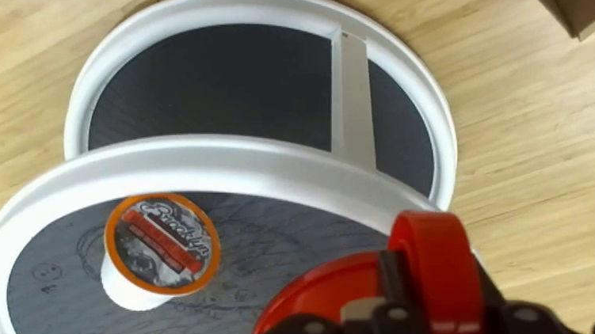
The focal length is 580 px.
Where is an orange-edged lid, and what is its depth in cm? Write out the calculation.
Pixel: (163, 246)
Edge pixels: (105, 244), (219, 244)
Apparent size = 219 - 105 = 114 px
Physical size ≈ 4.8 cm
Distance = focal length × physical size / apparent size = 580 × 4.8 / 114 = 24.4 cm
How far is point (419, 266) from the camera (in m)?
0.145
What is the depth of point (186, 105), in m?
0.401
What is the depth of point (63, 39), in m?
0.401
